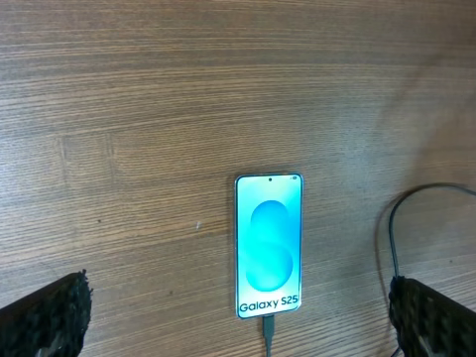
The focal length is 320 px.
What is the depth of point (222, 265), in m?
0.316
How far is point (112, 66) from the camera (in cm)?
26.4
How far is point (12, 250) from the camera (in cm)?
25.7
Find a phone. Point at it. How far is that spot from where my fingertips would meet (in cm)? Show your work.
Where the fingertips would meet: at (243, 293), depth ≈ 9.5 cm
Phone: at (269, 193), depth ≈ 31.2 cm
Ahead = object depth − fingertip depth = 31.2 − 9.5 = 21.7 cm
Right of the fingertips ≈ 2.3 cm
Down from the fingertips ≈ -2.0 cm
Straight-line distance = √(ahead² + right² + down²) = √(21.7² + 2.3² + (-2.0)²) = 21.9 cm
